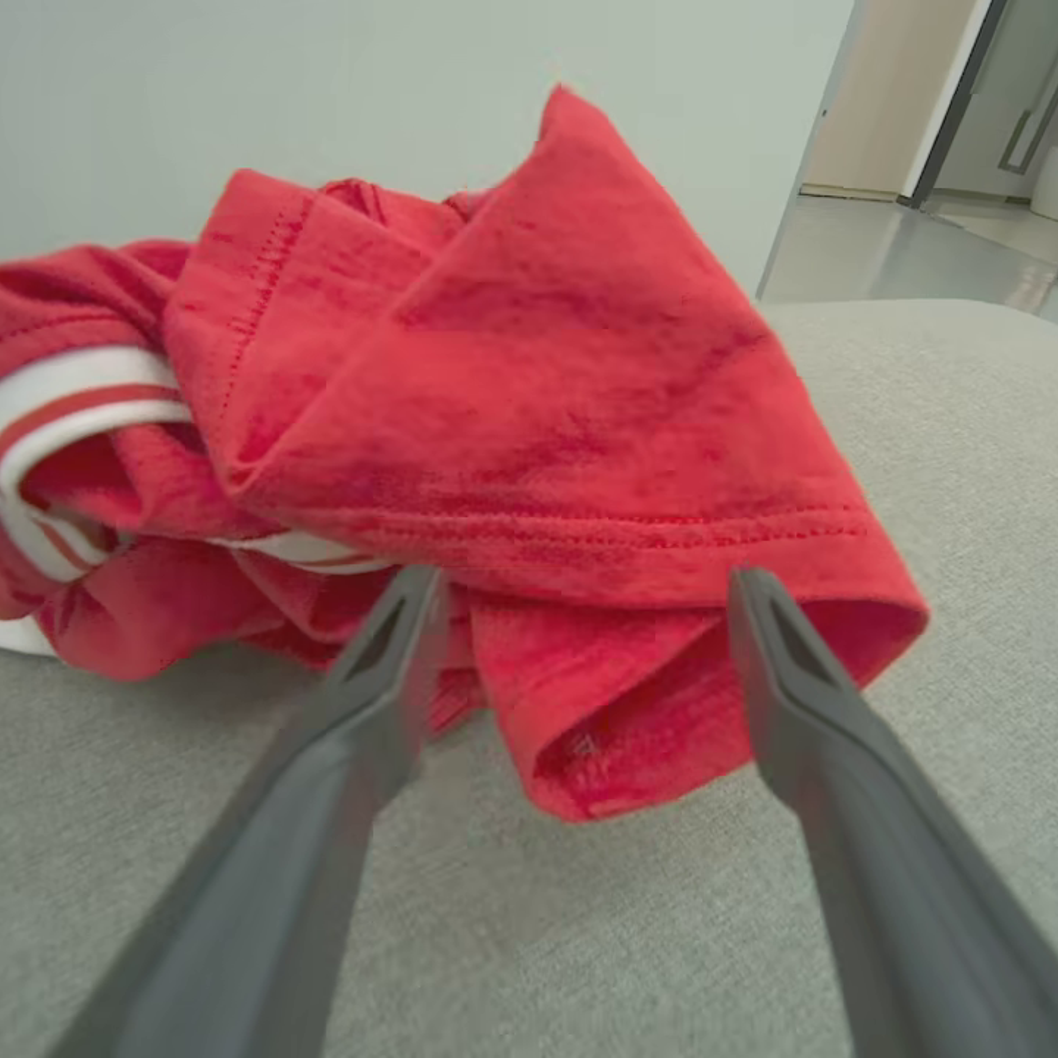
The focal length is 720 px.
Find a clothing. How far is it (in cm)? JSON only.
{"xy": [466, 384], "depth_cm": 13.7}
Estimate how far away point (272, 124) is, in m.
0.597
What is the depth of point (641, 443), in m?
0.145
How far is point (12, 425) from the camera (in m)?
0.136
